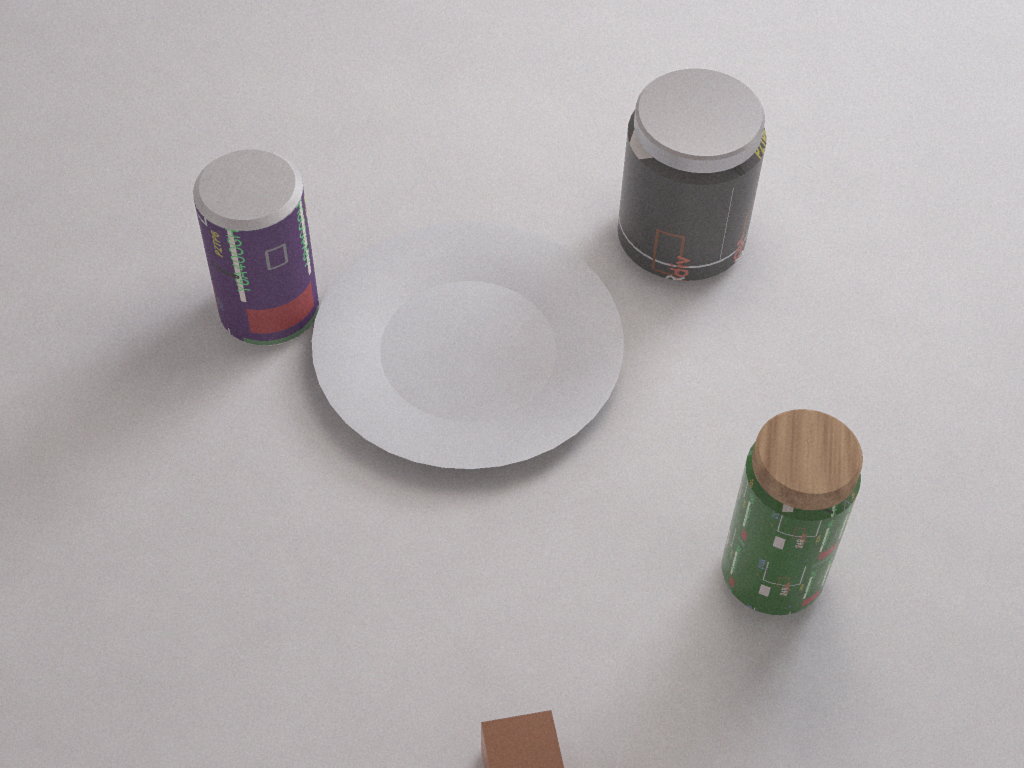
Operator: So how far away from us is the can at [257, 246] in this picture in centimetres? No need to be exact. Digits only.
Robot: 94
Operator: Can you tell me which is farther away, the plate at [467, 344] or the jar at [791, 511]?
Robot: plate
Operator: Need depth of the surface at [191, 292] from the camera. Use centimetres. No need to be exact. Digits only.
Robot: 105
